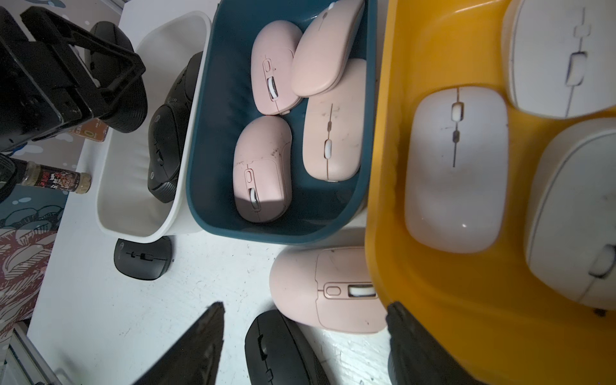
To get the black mouse at column 142, row 261 out of the picture by the shortest sideways route, do I slide it right or left?
(a) left
(b) right
=> (a) left
In Hebrew reading order, which of the black mouse at column 142, row 261 or the pink mouse at column 323, row 294 would be read last?
(a) the black mouse
(b) the pink mouse
=> (a) the black mouse
